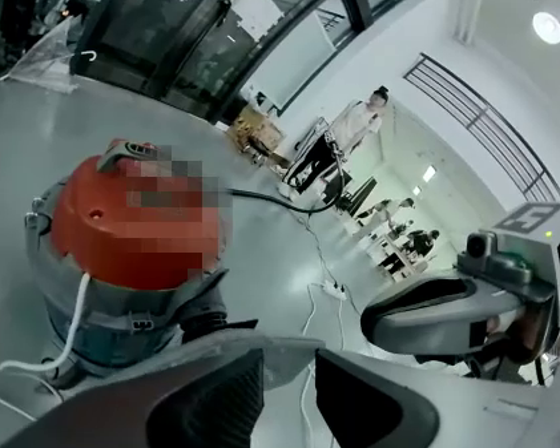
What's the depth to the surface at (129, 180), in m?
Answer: Depth: 0.20 m.
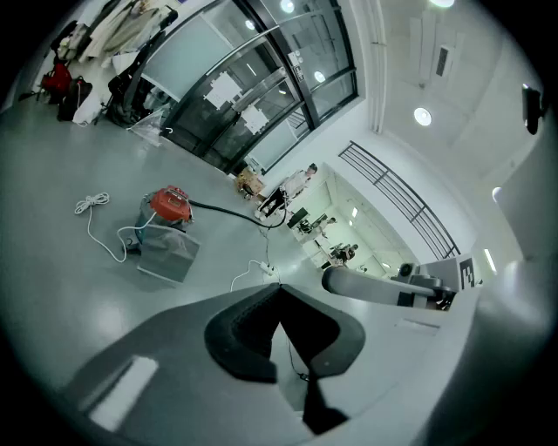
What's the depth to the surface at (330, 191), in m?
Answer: Depth: 6.71 m.
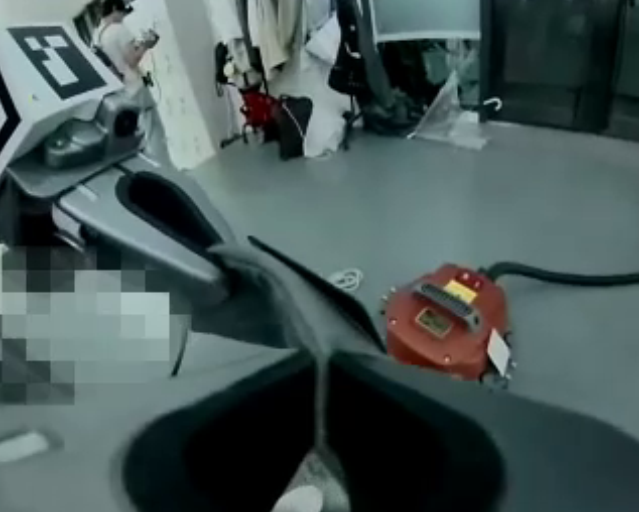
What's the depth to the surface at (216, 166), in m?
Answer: Depth: 2.31 m.
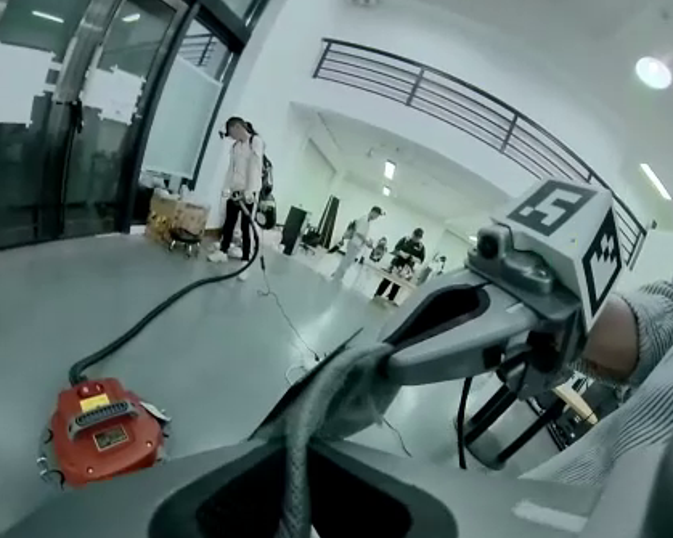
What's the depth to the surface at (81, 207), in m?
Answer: Depth: 1.52 m.
